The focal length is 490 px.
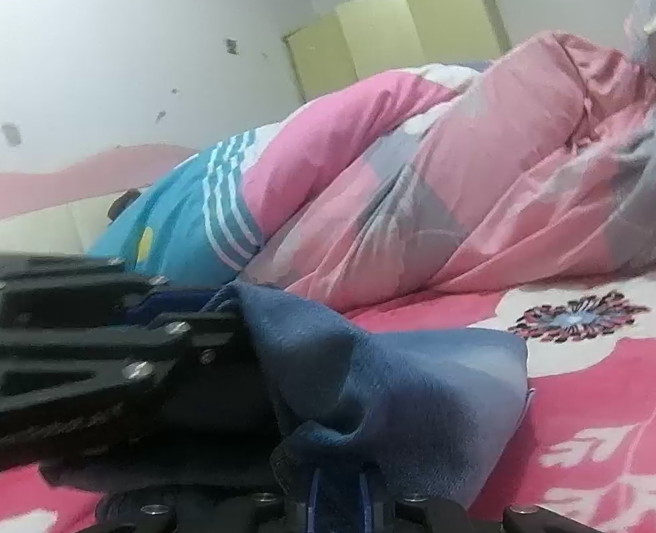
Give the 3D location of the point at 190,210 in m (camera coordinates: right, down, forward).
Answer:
(-0.216, -0.092, 0.778)

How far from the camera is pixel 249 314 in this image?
0.516 ft

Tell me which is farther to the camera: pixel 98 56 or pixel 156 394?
pixel 98 56

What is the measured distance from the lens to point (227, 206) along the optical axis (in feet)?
2.43

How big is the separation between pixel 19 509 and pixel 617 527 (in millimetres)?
387

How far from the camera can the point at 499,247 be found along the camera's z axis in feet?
1.83

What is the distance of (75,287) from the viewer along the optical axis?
166mm

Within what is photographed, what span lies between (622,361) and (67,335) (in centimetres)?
31.3

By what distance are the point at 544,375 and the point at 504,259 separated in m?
0.26

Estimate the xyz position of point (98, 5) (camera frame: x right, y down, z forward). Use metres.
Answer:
(-0.835, -1.010, 1.567)

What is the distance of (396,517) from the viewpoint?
9.4cm

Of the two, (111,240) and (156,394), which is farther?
(111,240)

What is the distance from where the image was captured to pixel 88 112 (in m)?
1.48

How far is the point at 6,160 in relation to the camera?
122.2cm

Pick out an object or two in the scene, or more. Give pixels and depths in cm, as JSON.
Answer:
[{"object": "blue striped pillow", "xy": [183, 218], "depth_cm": 77.8}]

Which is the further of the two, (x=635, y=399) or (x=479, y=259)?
(x=479, y=259)

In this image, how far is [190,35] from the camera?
1.92 metres

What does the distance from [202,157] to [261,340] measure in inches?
31.40
